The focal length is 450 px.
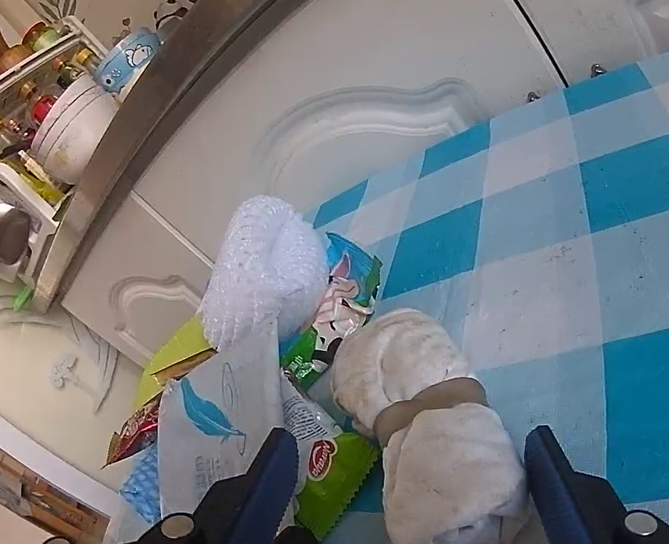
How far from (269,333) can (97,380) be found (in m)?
0.795

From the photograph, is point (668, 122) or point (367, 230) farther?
point (367, 230)

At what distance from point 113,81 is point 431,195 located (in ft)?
1.766

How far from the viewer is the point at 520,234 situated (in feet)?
0.636

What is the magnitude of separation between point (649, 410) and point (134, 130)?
434mm

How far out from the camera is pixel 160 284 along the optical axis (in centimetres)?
58.5

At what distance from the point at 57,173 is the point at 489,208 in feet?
1.742

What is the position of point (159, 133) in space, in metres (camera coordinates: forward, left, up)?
(0.394, 0.170, 0.134)

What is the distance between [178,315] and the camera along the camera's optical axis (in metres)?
0.626

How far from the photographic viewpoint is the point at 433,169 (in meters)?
0.304

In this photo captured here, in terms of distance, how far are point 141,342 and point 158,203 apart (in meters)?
0.344

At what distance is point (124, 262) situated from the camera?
573 mm

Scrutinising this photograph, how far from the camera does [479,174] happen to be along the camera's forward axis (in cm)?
25.6

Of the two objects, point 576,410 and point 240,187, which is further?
point 240,187

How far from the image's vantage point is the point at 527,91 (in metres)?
0.287

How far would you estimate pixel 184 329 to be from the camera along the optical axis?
1.248 feet

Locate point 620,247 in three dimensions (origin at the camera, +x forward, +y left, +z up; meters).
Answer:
(0.147, -0.108, 0.012)

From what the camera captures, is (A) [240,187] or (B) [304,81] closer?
(B) [304,81]

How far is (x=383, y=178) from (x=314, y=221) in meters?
0.075

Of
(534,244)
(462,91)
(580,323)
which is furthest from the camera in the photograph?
(462,91)

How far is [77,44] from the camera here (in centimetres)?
72.6

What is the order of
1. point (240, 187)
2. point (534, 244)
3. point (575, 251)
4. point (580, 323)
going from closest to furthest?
1. point (580, 323)
2. point (575, 251)
3. point (534, 244)
4. point (240, 187)

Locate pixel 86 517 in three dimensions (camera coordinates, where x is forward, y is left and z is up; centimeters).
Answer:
(220.8, 165.1, -144.0)
